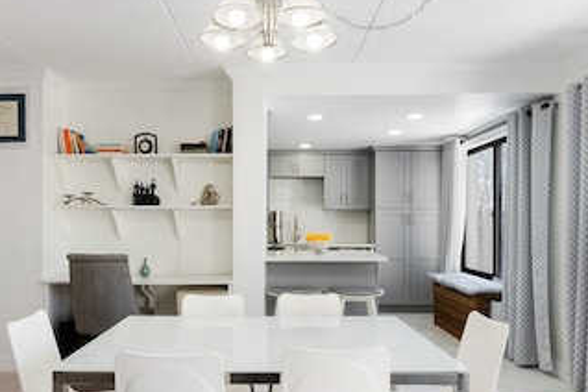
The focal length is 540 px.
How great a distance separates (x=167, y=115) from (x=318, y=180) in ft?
10.9

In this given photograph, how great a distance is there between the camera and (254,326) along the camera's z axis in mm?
2397

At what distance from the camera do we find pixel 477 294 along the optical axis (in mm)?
5228

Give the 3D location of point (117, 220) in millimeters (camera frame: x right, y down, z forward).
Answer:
(-1560, 229, 4645)

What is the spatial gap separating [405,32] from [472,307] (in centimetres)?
297

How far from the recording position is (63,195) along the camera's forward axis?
4607 millimetres

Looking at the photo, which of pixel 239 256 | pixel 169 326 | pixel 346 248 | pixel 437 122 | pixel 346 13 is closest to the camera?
pixel 169 326

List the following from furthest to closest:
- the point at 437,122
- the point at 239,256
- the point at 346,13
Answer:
the point at 437,122 → the point at 239,256 → the point at 346,13

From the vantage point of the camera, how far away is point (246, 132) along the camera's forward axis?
4.26m

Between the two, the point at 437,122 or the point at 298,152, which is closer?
the point at 437,122

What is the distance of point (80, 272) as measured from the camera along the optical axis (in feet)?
12.1

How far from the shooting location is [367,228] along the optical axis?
25.1 ft

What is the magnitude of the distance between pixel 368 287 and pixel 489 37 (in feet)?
7.54

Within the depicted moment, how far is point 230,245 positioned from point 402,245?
10.5 ft

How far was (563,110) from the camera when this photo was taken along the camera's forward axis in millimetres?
4270

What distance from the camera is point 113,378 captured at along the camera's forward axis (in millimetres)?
1599

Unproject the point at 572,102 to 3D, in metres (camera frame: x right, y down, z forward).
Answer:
(1.97, -0.65, 4.02)

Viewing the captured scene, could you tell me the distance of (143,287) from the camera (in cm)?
443

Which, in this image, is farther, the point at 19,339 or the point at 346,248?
the point at 346,248

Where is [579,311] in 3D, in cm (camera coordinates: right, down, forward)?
(194, 80, 376)

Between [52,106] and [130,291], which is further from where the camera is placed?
[52,106]

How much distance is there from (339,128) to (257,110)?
1.83 m

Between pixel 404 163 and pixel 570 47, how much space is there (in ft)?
11.1
